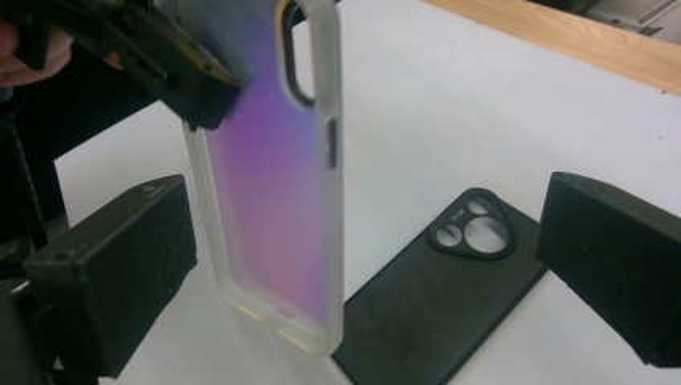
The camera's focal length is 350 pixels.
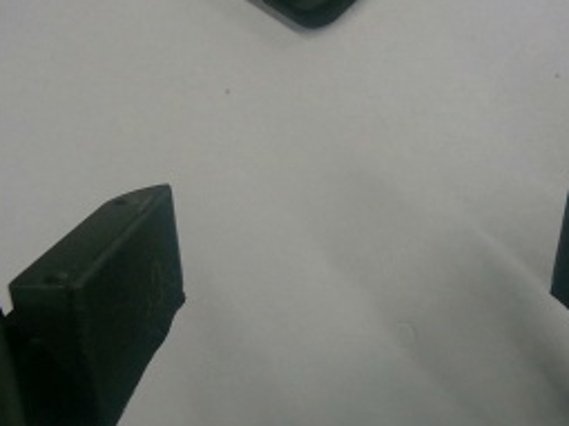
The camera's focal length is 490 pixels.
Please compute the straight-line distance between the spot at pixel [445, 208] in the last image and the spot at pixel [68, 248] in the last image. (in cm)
approximately 9.8 cm

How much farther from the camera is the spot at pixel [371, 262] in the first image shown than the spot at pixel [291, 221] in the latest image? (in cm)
10.6 cm

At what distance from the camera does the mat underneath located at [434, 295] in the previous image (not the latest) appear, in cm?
approximately 22.6 cm

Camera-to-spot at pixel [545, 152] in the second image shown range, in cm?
approximately 13.1 cm

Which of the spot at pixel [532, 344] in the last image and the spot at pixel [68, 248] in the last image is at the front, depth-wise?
the spot at pixel [68, 248] in the last image

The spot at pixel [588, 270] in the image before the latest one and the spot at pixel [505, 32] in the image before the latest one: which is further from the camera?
the spot at pixel [505, 32] in the image before the latest one

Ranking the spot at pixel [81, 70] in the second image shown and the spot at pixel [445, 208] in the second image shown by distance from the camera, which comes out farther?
the spot at pixel [81, 70] in the second image shown

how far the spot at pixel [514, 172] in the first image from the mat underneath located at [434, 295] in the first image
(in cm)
approximately 12.8 cm

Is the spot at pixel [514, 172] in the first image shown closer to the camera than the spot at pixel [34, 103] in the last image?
no

